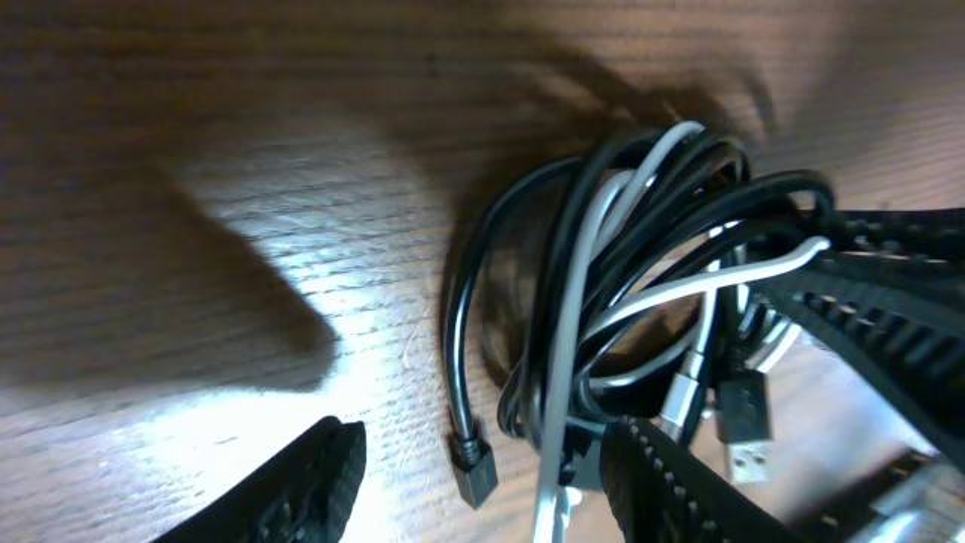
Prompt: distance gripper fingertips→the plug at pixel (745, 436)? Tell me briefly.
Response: That's about 9.7 centimetres.

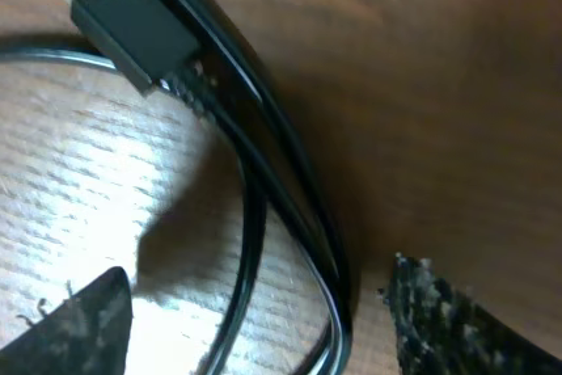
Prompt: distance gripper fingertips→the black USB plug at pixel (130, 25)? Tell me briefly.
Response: That's about 6.6 centimetres.

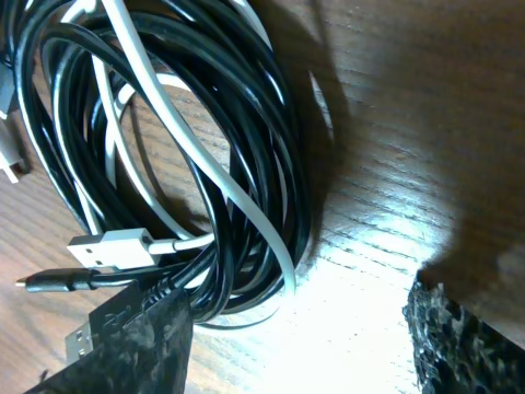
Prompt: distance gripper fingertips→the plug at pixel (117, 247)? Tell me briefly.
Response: That's about 5.8 centimetres.

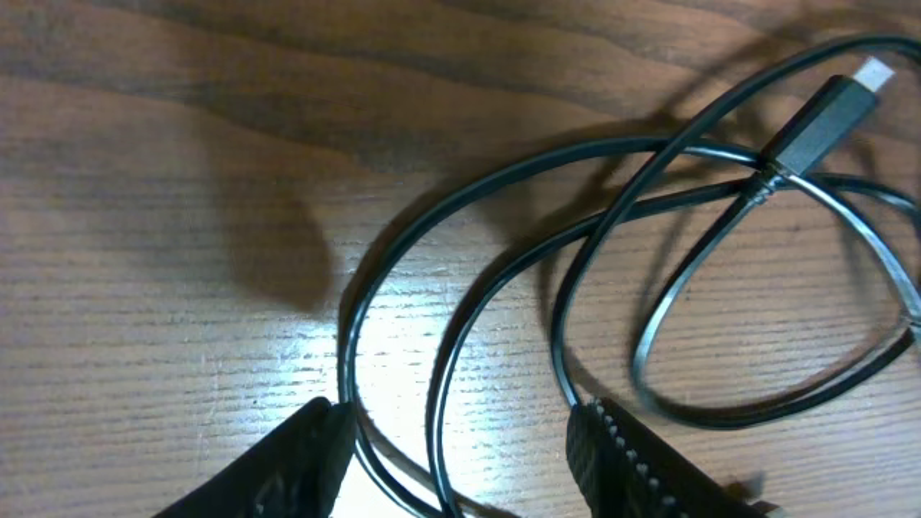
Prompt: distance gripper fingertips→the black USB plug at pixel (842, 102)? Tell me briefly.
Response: That's about 12.9 centimetres.

